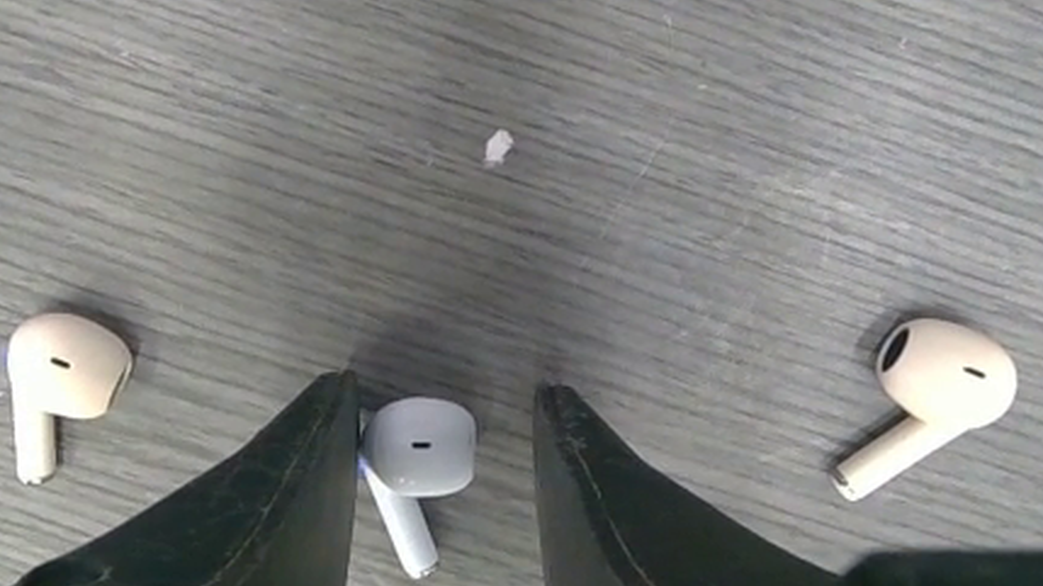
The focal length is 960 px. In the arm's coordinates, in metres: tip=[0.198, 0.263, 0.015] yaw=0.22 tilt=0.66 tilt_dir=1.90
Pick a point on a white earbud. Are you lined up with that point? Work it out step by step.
White earbud: at (419, 441)
Spot straight below the gripper: (440, 407)
Offset right in the picture ≈ -0.003 m
Offset up in the picture ≈ -0.002 m
Picture right, in the arm's axes = (cos(yaw), sin(yaw)) = (cos(0.22), sin(0.22)) = (0.976, 0.218)
Picture up, in the arm's axes = (-sin(yaw), cos(yaw)) = (-0.218, 0.976)
Move = offset right × picture right + offset up × picture up = -0.003 × (0.976, 0.218) + (-0.002) × (-0.218, 0.976) = (-0.002, -0.003) m
Goal = tip + move = (0.198, 0.263) + (-0.002, -0.003) = (0.196, 0.260) m
Distance to move = √((-0.002)² + (-0.003)²) = 0.004 m
Lined up (within 0.02 m)? 0.004 < 0.02, so yes
